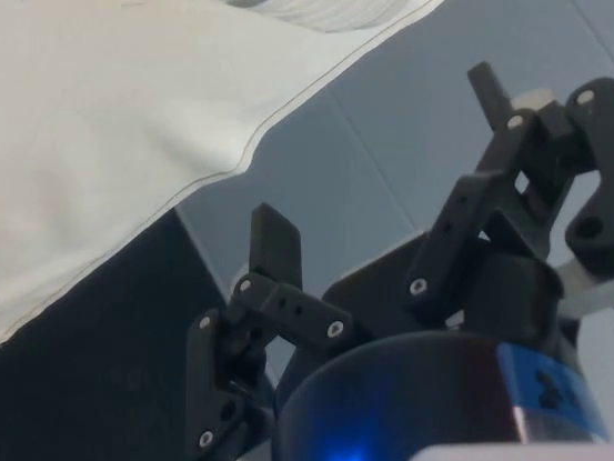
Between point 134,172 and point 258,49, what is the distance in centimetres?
15.3

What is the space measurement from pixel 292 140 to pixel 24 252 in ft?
2.47

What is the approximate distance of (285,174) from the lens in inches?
50.41

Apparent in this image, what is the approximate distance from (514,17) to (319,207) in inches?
17.86

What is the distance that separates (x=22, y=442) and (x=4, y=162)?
570 mm

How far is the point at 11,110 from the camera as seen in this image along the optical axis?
370mm

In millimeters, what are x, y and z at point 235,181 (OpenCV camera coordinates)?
(-140, -97, 1330)

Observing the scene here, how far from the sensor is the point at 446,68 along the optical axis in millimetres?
1138

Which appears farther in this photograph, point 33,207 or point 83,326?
point 83,326

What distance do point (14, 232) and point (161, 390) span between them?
2.031 feet

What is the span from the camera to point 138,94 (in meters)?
0.43

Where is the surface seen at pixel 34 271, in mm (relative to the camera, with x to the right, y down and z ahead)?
(-255, 39, 629)

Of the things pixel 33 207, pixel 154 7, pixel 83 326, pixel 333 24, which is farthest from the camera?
pixel 83 326

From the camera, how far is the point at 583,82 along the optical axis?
1.04 meters

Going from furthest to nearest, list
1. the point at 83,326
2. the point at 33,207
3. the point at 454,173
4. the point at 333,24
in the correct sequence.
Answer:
the point at 454,173
the point at 83,326
the point at 33,207
the point at 333,24

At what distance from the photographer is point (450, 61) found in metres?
1.14

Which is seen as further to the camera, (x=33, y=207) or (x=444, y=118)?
(x=444, y=118)

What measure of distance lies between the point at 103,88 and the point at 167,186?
0.22 m

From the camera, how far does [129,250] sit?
3.978 feet

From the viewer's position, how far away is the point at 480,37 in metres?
1.11

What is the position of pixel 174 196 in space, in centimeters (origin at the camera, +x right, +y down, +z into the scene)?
(-12.8, -3.3, 65.1)

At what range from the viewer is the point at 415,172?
1.17 meters

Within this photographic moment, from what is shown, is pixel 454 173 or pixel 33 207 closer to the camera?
pixel 33 207
